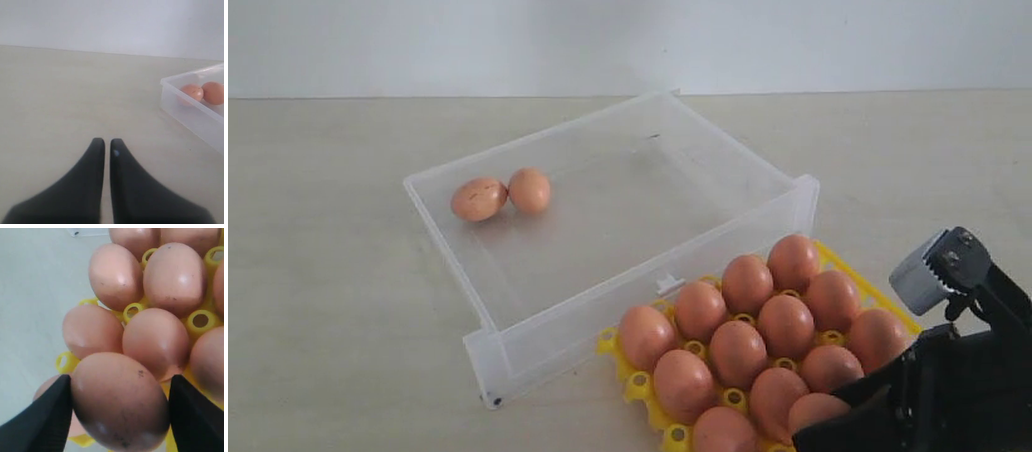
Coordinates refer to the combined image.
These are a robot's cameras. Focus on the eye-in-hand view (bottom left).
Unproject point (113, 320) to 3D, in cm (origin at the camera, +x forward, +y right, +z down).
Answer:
(16.8, 0.1, -1.4)

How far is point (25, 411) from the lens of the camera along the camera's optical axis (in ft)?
0.28

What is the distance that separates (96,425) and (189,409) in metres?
0.04

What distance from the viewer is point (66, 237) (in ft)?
1.04

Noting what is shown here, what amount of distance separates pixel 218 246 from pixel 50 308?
7.95 inches

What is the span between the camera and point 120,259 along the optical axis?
161mm

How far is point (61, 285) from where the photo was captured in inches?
11.34

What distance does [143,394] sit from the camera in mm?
98

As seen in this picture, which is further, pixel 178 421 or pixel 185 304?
pixel 185 304

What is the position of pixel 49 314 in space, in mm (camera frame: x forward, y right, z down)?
(280, -75, -30)

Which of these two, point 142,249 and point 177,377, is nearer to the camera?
point 177,377

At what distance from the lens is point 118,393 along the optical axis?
96 mm

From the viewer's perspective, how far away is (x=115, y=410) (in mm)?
95

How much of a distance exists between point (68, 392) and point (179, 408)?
52mm

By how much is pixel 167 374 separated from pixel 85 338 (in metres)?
0.06

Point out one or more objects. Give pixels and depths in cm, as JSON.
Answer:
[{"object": "brown egg", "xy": [121, 403], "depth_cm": 9.5}]

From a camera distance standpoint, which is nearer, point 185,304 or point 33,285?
point 185,304

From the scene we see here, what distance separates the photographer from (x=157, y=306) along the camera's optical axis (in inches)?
5.89
